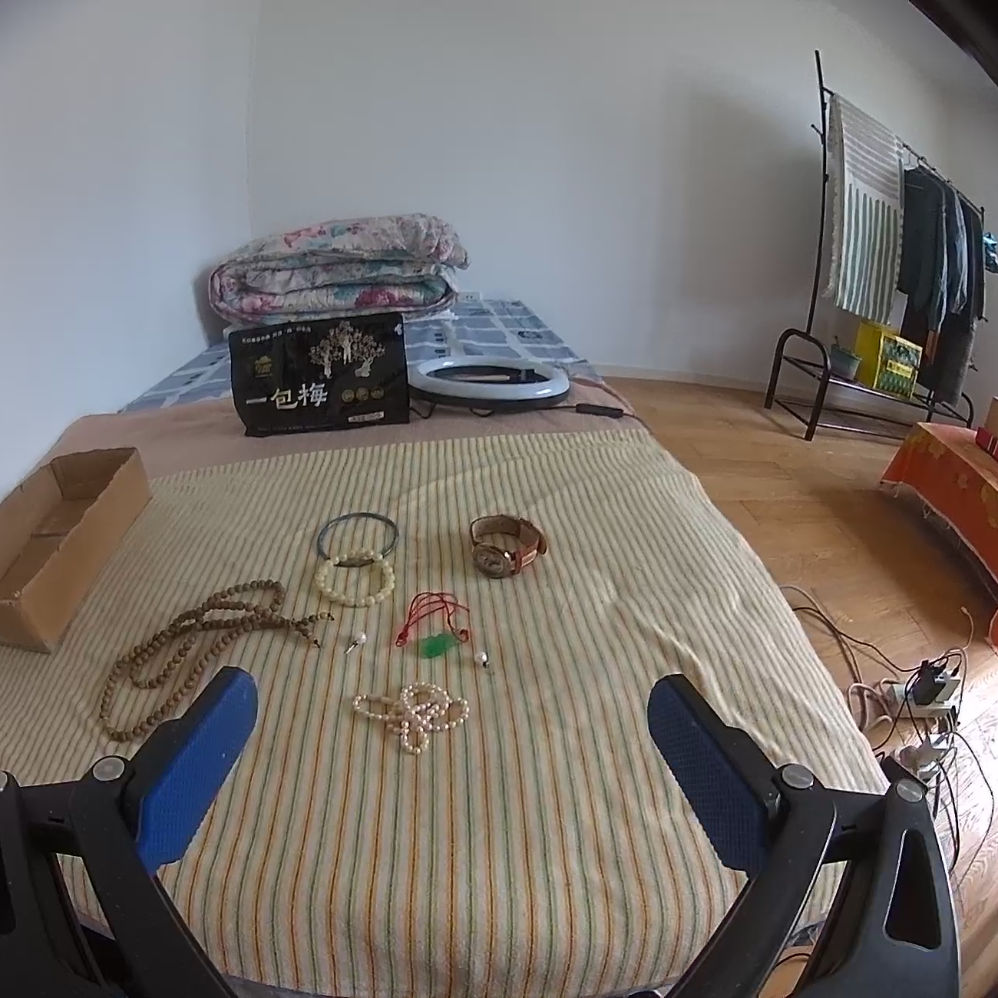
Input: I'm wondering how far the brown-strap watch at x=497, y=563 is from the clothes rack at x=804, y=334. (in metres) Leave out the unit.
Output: 1.813
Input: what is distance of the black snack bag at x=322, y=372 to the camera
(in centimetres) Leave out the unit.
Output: 57.1
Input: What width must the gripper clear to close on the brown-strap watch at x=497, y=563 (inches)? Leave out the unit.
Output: 2.4
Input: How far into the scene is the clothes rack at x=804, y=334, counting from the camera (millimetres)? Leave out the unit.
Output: 1306
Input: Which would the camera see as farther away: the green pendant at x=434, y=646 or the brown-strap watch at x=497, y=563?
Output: brown-strap watch
